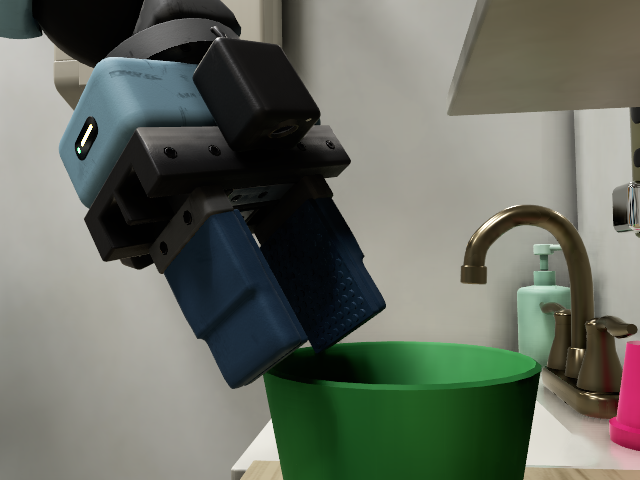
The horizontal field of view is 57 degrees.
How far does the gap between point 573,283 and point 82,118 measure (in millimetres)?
499

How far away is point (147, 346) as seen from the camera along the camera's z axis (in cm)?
86.0

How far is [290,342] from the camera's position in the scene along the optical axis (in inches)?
7.25

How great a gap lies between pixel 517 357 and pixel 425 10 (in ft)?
2.257

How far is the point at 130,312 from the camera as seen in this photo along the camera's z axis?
0.865 meters

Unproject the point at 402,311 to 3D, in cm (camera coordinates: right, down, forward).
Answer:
(11.5, 10.0, 81.6)

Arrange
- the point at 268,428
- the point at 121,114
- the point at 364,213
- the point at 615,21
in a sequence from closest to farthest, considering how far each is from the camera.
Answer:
the point at 121,114
the point at 615,21
the point at 268,428
the point at 364,213

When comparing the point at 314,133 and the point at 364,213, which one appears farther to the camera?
the point at 364,213

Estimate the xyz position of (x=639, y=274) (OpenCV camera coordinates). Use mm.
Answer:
(324, 35, 594)

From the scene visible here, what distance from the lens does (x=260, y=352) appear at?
0.624 feet

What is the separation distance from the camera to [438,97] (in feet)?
2.696

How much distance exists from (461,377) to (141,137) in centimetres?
19.0

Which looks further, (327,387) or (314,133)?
(314,133)

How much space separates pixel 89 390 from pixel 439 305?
52.7 cm

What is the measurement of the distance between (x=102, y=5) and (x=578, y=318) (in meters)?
0.502

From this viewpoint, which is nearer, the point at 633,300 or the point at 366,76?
the point at 633,300

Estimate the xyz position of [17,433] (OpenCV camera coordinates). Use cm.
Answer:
(-45.4, 29.1, 88.0)

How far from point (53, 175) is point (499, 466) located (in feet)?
2.780

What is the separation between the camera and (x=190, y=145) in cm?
19.5

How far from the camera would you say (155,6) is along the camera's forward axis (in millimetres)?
224

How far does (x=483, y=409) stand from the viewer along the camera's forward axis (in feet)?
0.652

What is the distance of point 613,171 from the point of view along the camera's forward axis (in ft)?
2.157

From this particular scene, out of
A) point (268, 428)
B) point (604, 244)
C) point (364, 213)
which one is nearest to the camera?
point (268, 428)
